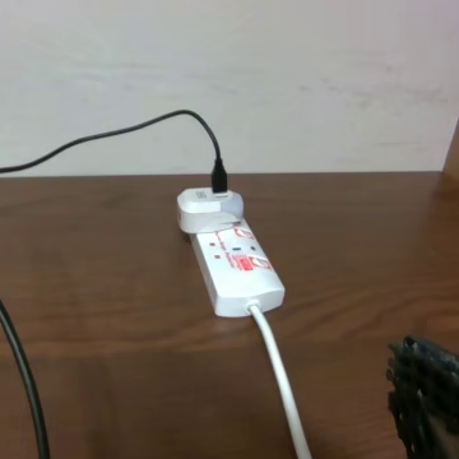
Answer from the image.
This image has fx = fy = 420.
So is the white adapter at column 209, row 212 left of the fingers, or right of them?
right

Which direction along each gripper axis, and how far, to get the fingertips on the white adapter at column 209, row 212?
right 29 mm, then down 87 mm, then forward 311 mm

